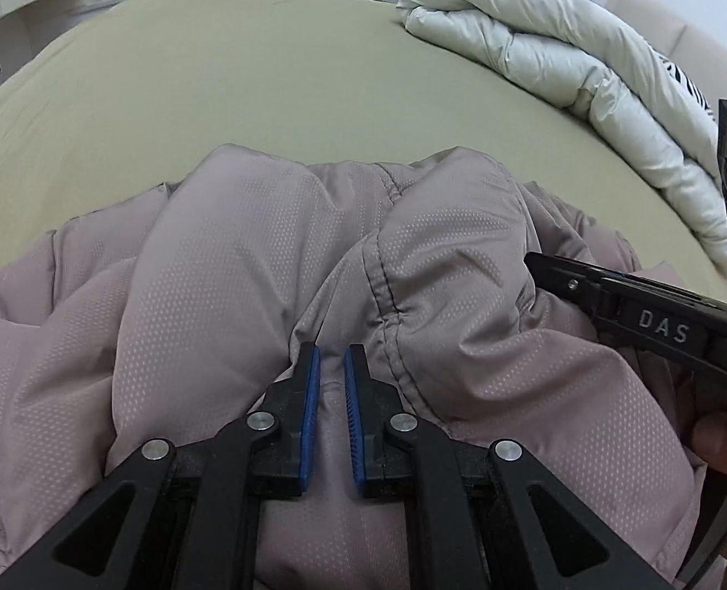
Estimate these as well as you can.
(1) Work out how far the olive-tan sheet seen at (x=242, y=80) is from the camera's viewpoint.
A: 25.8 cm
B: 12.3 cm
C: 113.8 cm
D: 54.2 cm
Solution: A
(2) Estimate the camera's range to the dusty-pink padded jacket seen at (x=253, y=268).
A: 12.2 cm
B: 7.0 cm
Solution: A
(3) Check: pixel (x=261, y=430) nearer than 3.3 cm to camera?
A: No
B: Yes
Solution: A
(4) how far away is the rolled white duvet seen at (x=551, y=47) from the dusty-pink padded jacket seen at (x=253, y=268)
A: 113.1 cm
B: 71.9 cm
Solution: B
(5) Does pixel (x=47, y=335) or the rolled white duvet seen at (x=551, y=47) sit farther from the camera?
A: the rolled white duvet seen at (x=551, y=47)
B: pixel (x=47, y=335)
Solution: A
